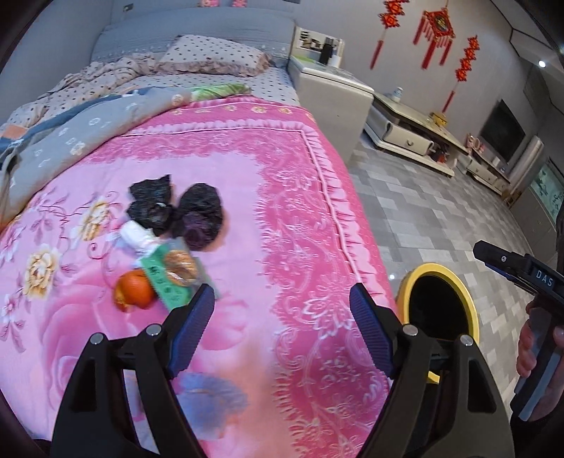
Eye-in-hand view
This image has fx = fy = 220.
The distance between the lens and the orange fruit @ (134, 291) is 196mm.
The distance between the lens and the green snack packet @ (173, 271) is 216mm.
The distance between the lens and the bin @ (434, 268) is 396mm.
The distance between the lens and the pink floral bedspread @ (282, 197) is 357mm.
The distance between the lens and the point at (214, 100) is 621mm.
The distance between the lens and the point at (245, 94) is 811mm.
